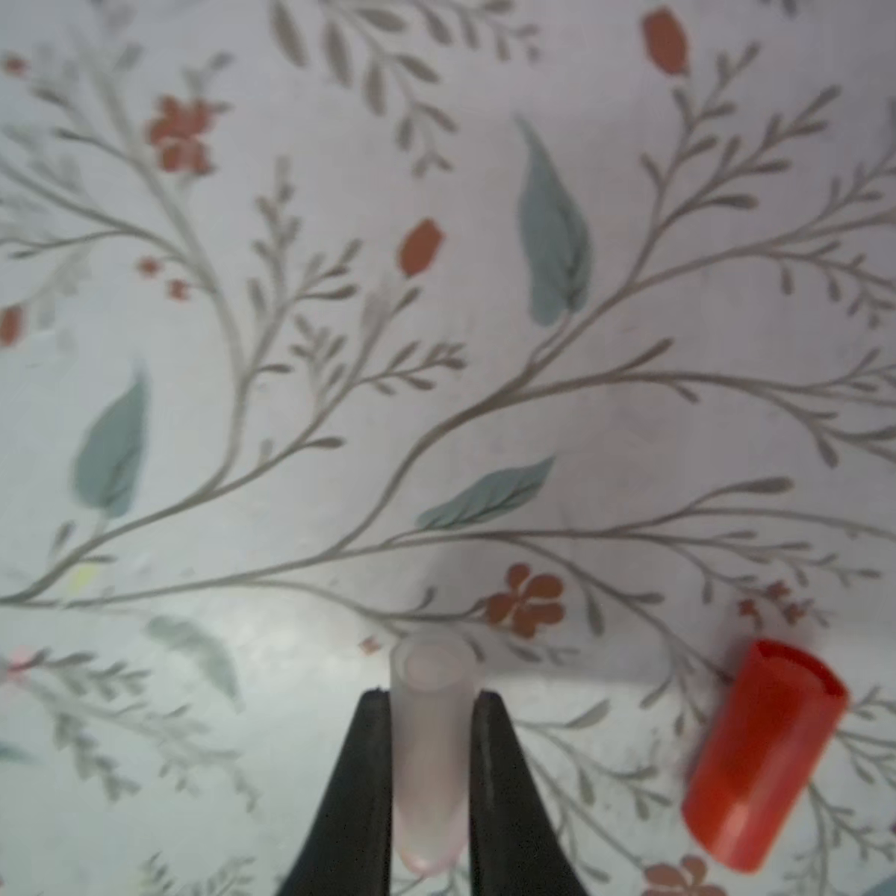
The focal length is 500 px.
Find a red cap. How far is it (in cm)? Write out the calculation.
Location: (783, 711)
Edge pixels: (708, 850), (810, 655)
Size in pixels = √((810 − 708)² + (850 − 655)²) = 220 px
Real size ≈ 4.1 cm
Distance from the camera = focal length × real size ÷ size in pixels = 500 × 4.1 ÷ 220 = 9.3 cm
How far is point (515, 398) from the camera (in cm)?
9.6
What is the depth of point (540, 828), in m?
0.062
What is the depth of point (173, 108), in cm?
9.1
